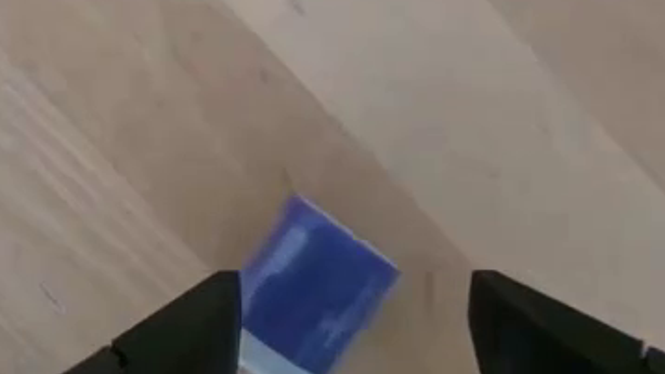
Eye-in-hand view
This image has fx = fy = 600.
How far back from the lens is the spot at x=391, y=229? [mm] Leave out the unit.
Answer:
146
How far into the scene is the spot at x=186, y=200, counting from the camera? [mm] Leave out the unit.
Answer:
144
Give me the direct distance from the spot at x=186, y=200 to the spot at x=244, y=278. [mm] Leave out the unit.
Answer:
26
What is the distance between the camera and the spot at x=244, y=278? [mm] Leave out the unit.
Answer:
131
Looking at this photo, is the spot at x=517, y=326 or the spot at x=335, y=36 farther from where the picture was taken?
Answer:
spot at x=335, y=36
For this image, determine the depth of the spot at x=353, y=201. [mm] Leave out the unit.
Answer:
146
From the camera, how far is the spot at x=86, y=177? [mm] Leave out the unit.
Answer:
143
